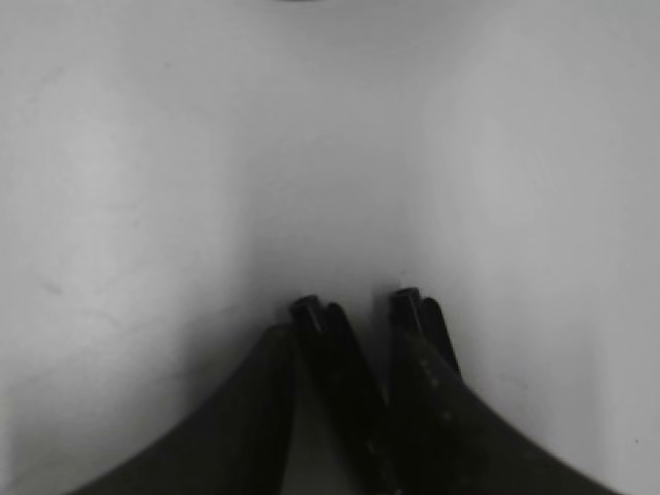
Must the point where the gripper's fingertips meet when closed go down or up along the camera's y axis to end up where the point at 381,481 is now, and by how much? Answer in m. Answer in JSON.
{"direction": "down", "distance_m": 0.023}

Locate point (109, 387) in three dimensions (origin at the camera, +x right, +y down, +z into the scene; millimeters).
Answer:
(-50, 36, 115)

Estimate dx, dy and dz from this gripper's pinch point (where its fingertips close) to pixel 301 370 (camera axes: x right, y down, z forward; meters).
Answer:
(-0.010, -0.001, 0.003)

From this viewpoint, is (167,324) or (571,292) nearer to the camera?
(167,324)

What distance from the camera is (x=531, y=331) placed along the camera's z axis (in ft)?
0.452

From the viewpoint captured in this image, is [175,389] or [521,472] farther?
[175,389]

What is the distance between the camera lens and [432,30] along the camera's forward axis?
132 millimetres

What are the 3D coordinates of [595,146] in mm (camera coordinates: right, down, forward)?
(74, -23, 142)

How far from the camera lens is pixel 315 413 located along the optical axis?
0.407ft

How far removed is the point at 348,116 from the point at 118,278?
67 mm

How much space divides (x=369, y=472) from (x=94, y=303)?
74 mm

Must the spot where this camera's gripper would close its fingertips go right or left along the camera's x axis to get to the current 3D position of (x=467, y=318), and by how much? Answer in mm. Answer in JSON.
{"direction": "right", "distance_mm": 34}

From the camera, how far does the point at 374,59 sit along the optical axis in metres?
0.129

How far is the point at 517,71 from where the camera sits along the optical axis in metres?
0.137

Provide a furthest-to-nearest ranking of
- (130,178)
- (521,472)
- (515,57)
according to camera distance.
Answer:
(515,57) → (130,178) → (521,472)

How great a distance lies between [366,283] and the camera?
128 millimetres

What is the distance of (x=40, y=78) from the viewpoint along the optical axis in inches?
4.45

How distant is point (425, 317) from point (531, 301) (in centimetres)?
3.4

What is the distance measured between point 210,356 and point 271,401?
0.034 meters

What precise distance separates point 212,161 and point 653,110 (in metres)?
0.124

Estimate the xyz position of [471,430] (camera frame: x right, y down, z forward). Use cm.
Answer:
(2.1, 3.0, 7.7)

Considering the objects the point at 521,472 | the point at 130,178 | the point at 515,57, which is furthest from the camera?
the point at 515,57

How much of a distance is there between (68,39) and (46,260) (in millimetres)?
49

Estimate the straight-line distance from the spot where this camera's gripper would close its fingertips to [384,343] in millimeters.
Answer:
15

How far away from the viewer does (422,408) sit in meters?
0.087

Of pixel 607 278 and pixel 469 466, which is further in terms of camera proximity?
pixel 607 278

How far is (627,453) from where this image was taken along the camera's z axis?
144mm
